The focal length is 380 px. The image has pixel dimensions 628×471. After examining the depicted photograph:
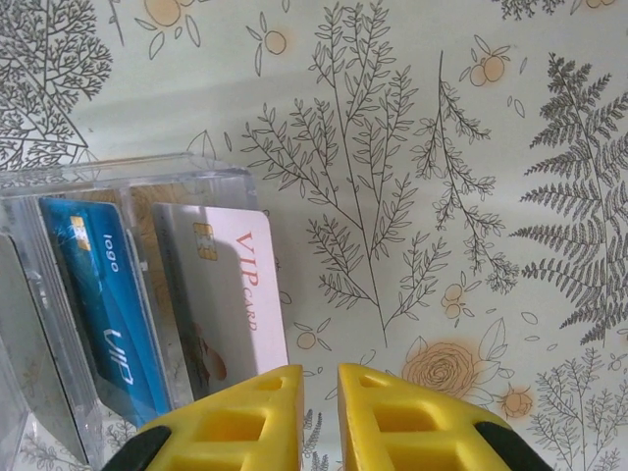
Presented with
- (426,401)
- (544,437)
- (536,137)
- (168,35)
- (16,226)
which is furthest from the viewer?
(544,437)

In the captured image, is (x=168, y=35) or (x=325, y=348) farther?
(x=325, y=348)

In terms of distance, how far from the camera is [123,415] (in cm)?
14.1

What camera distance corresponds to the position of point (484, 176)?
7.00 inches

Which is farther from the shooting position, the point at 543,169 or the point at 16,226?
the point at 543,169

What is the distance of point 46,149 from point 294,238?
0.339 feet

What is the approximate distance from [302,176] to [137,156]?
6.7 centimetres

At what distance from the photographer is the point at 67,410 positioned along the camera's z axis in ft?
0.415

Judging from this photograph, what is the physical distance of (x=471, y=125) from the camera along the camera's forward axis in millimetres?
170

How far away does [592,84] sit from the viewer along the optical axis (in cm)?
17.4

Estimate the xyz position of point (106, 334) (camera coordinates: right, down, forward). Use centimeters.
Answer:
(-7.1, 3.3, 12.8)

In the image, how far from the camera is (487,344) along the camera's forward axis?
0.205 meters

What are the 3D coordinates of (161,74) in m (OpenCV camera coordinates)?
(-0.059, -0.062, 0.145)

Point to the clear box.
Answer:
[128, 173]

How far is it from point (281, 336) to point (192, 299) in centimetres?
3.9

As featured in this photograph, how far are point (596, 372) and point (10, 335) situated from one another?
292 millimetres

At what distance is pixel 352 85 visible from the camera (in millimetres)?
157

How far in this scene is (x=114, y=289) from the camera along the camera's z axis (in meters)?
0.116
